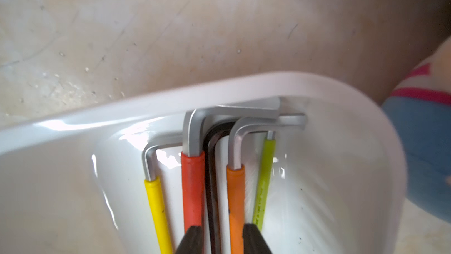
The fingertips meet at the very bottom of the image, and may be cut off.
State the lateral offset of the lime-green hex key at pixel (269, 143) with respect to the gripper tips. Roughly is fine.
32 millimeters right
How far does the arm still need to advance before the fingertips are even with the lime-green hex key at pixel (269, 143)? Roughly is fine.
43 millimeters
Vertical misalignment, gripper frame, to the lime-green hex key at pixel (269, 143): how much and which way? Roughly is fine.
29 millimeters up
